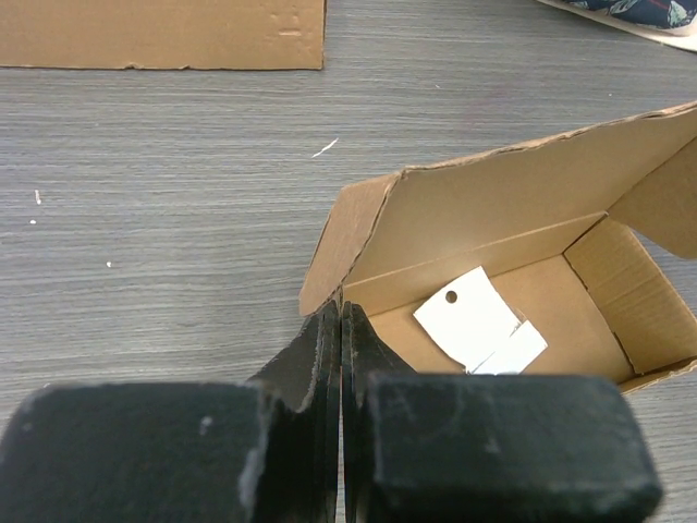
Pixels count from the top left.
Input: Pixel (612, 19) — depth? Roughly is fine.
Output: around 389 mm
Input: Looking at this photo, what's the depth of pixel (417, 215)? Roughly is fine.
Output: around 153 mm
Input: which is nearer, pixel (637, 109) or pixel (204, 130)
Output: pixel (204, 130)
Input: How far into the scene is pixel (121, 159), counting from the camera? Roughly is fine.
Output: around 280 mm
Input: What depth would a depth sensor at the camera report for pixel (585, 117)? Roughly is fine.
Output: around 348 mm
